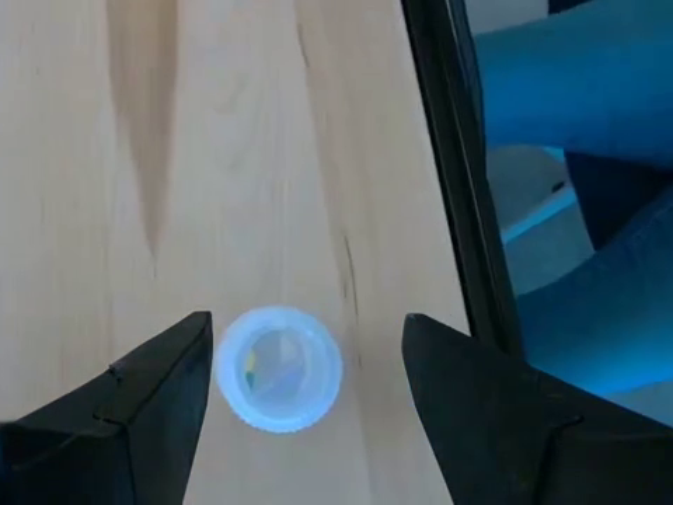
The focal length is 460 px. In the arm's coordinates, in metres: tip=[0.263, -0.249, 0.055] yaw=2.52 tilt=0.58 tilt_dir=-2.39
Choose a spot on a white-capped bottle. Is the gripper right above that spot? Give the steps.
White-capped bottle: at (278, 368)
Going straight down, the gripper lands at: (313, 336)
Error right in the image ≈ -0.009 m
Error up in the image ≈ -0.008 m
Image right, in the arm's axes = (cos(yaw), sin(yaw)) = (cos(2.52), sin(2.52)) = (-0.813, 0.582)
Image up, in the arm's axes = (-sin(yaw), cos(yaw)) = (-0.582, -0.813)
Move = error right · image right + error up · image up = -0.009 · (-0.813, 0.582) + (-0.008) · (-0.582, -0.813) = (0.012, 0.001) m
Target = tip + move = (0.263, -0.249) + (0.012, 0.001) = (0.275, -0.248) m
Length of the move = √(0.012² + 0.001²) = 0.012 m
Lined up (within 0.02 m)? 0.012 < 0.02, so yes
